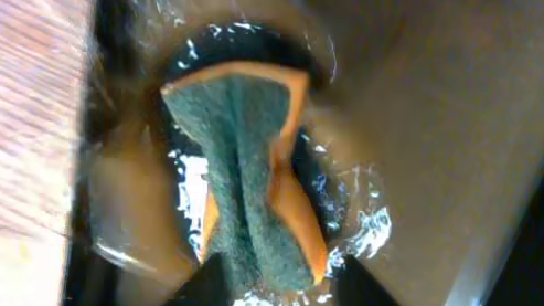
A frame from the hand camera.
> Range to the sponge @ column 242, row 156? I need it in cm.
12.2cm
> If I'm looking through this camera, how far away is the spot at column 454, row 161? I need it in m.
0.156m
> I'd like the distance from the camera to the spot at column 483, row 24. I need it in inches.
5.5in
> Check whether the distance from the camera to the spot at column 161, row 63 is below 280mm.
yes
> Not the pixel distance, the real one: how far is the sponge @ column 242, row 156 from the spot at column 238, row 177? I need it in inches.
0.3in
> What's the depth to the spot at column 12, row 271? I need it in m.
0.183m
